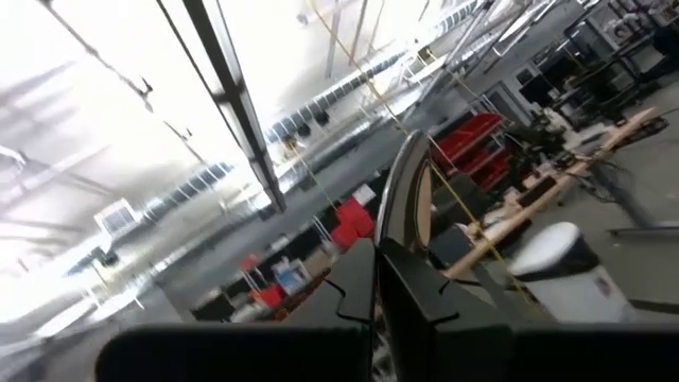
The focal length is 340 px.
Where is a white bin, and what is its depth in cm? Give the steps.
Pixel: (557, 266)
Edges: (544, 305), (602, 265)
Size in the image = √((602 - 544)² + (305 - 265)²) = 70 px
True size ≈ 36.1 cm
Depth = focal length × true size / size in the image = 340 × 36.1 / 70 = 175.3 cm
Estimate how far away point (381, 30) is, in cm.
412.4
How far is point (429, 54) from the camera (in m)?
4.905
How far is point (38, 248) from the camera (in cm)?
342.6
